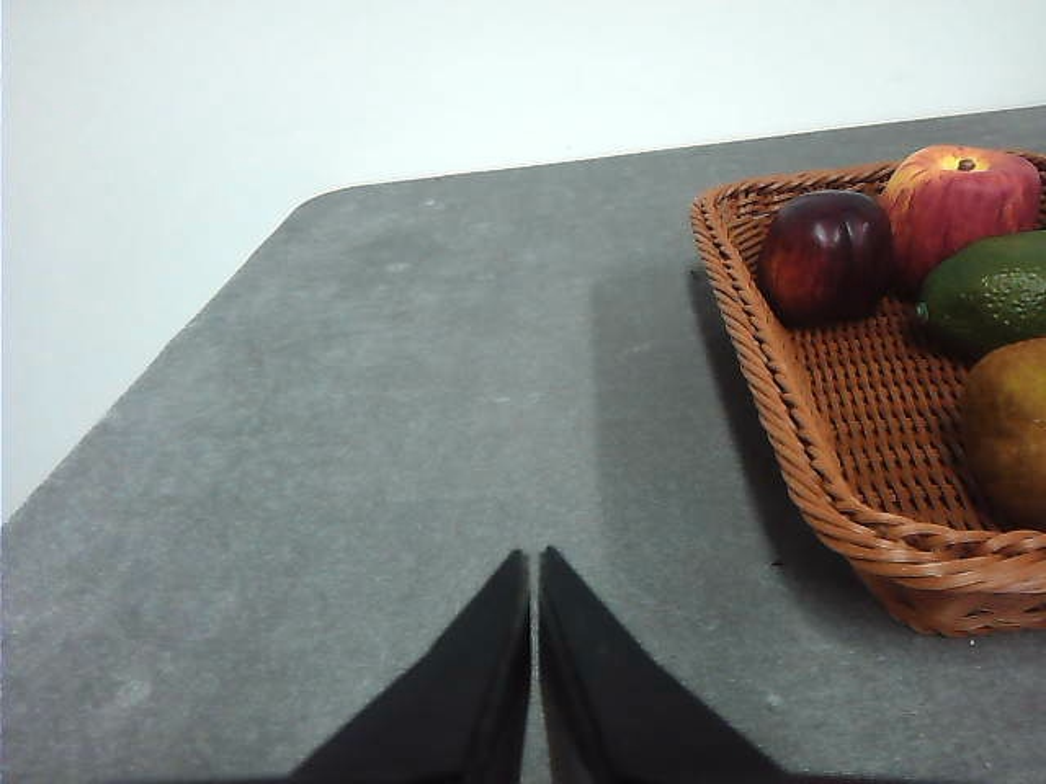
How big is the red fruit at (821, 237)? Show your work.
Actual size ≈ 6.2 cm
Opposite edges: (817, 191), (829, 320)
Apparent size = √((829 - 817)² + (320 - 191)²) = 130 px
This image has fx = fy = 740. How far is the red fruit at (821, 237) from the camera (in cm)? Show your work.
Depth = focal length · actual size / apparent size = 740 · 6.2 / 130 = 35.3 cm
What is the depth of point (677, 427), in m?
0.339
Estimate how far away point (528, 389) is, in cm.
38.0
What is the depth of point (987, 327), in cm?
30.9
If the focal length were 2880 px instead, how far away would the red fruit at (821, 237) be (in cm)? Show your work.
Depth = focal length · actual size / apparent size = 2880 · 6.2 / 130 = 137.4 cm
